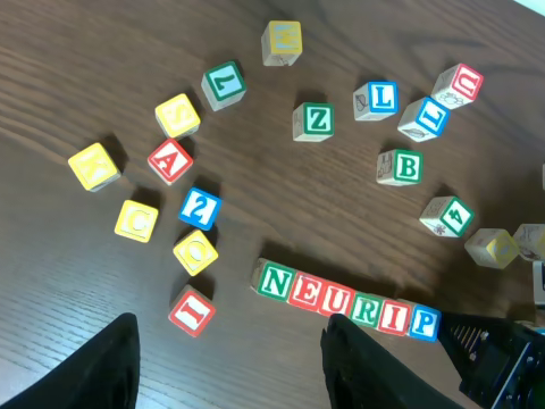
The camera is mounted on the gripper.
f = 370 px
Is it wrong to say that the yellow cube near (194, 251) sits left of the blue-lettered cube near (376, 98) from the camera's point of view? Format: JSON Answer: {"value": "no"}
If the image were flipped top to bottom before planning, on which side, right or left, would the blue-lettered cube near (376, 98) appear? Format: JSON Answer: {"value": "right"}
